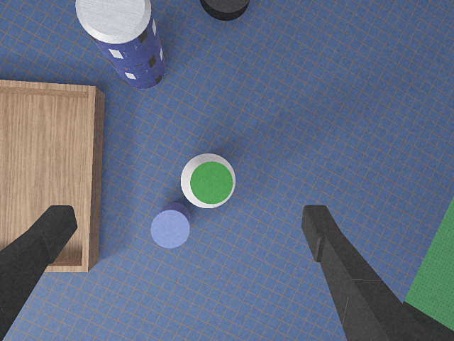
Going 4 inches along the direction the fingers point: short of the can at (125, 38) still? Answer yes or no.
yes

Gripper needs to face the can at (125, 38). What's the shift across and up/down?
left by 2.3 inches, then up by 1.9 inches

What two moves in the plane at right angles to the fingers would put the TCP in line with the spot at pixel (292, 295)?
right by 3.7 inches, then down by 9.4 inches

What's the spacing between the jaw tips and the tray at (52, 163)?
11.7 inches

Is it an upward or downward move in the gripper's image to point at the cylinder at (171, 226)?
down

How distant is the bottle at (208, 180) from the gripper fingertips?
4.5 inches

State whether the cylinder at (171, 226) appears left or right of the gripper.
left

